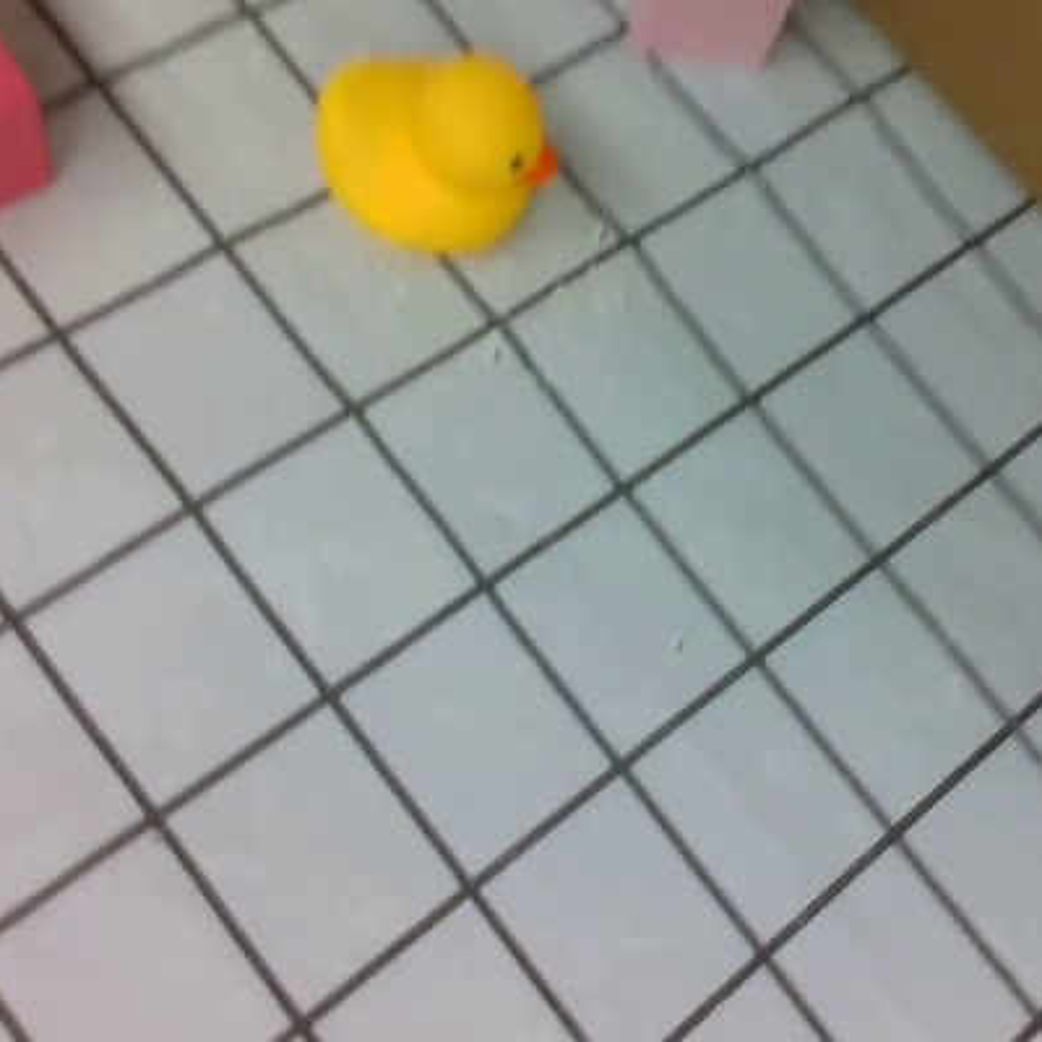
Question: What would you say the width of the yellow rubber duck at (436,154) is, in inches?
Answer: Around 2.0 in, I'd say.

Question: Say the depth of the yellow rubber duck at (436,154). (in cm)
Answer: Roughly 33.8 cm from the viewpoint.

